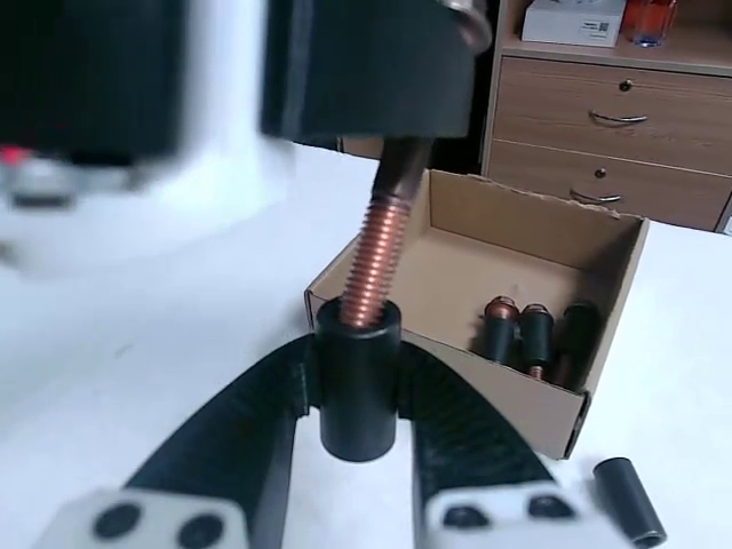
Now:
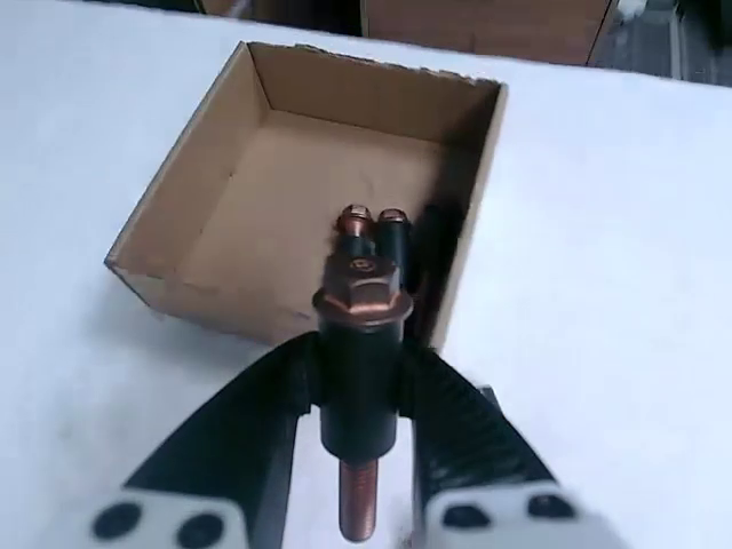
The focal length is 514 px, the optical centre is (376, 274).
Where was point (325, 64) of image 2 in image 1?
[489, 192]
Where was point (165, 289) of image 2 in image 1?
hidden
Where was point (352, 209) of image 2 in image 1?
[500, 299]
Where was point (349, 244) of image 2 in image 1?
[495, 327]
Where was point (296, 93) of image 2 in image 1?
[458, 214]
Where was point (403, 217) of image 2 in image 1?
[546, 312]
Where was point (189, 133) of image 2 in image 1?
hidden
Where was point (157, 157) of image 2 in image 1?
[335, 247]
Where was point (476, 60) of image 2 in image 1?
hidden
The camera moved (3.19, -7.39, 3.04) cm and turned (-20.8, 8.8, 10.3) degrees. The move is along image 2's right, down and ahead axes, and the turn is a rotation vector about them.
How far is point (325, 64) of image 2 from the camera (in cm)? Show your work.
Match in image 1: (489, 192)
Lens distortion: small
With the camera's turn undone = (489, 192) rotated by (20.8, -8.8, -10.3) degrees = (381, -31)
Parallax in y = -31 - 64 = -95 px
Pixels from centre = -31 - 274 = -305 px
Depth = (focal length * move down - pixels from centre * move ahead) / parallax = (514 * (-7.39) - (-305) * 3.04) / (-95) = (-3798.46 - (-927.2)) / (-95) = -2871.26 / (-95) = 30.2 cm
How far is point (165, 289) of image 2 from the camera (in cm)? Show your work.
Match in image 1: hidden, so can't triangulate
Estimated depth ~ 23.6 cm
